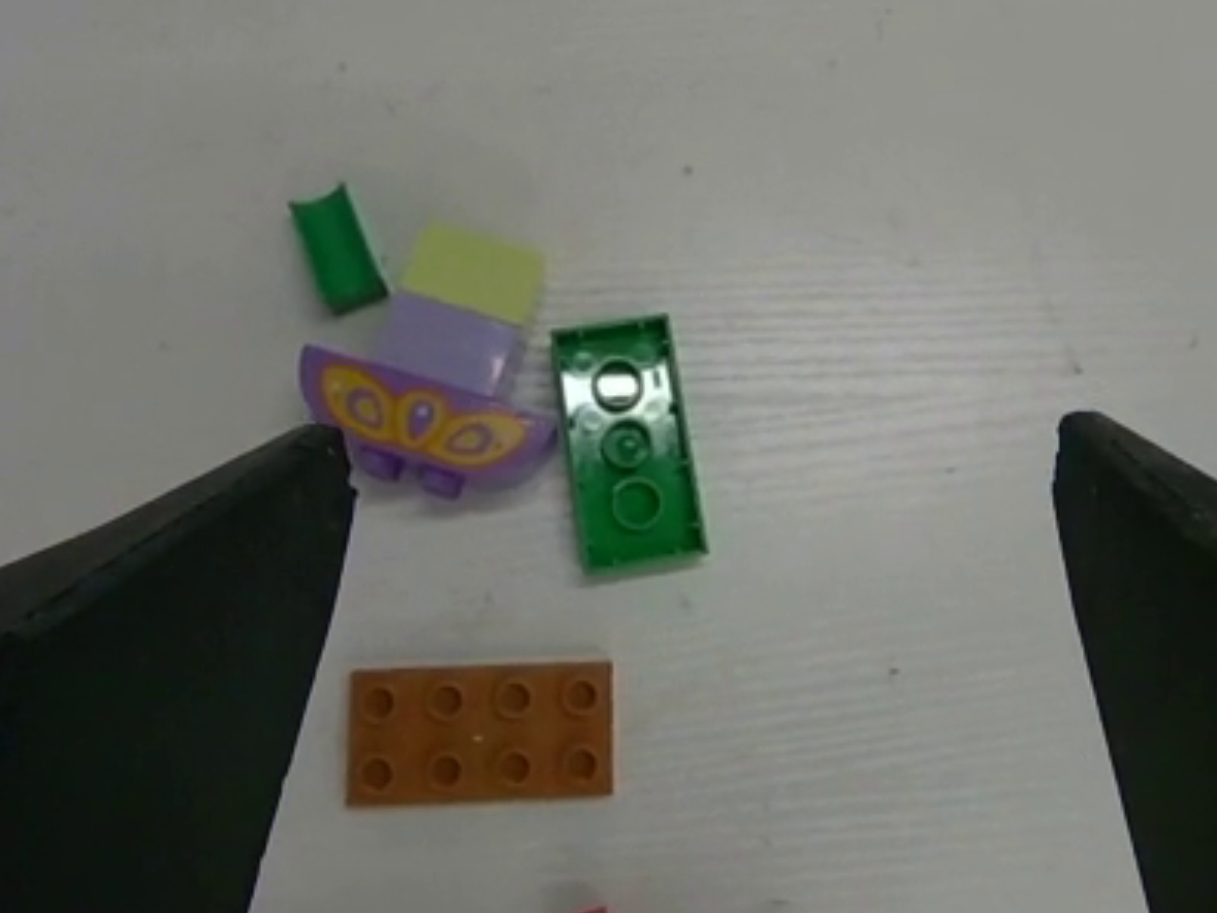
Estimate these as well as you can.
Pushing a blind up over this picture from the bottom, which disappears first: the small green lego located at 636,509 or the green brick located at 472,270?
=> The small green lego
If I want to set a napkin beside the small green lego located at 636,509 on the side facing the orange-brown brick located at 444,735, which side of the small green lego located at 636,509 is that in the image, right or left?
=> Left
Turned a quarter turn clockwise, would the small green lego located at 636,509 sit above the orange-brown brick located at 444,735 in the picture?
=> No
